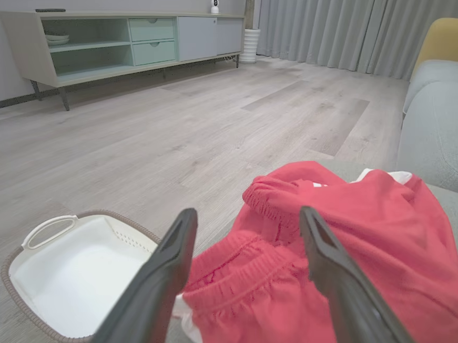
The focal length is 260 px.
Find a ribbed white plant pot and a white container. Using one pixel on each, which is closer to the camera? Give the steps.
Ribbed white plant pot: pixel (247, 57), depth ~ 314.3 cm
White container: pixel (68, 274), depth ~ 52.5 cm
Comparison: 52.5 < 314.3
Answer: white container
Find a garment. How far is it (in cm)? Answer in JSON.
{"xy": [254, 300], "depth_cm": 15.4}
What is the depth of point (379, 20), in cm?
292.6
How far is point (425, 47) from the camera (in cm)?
222.7
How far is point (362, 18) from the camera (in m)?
2.99
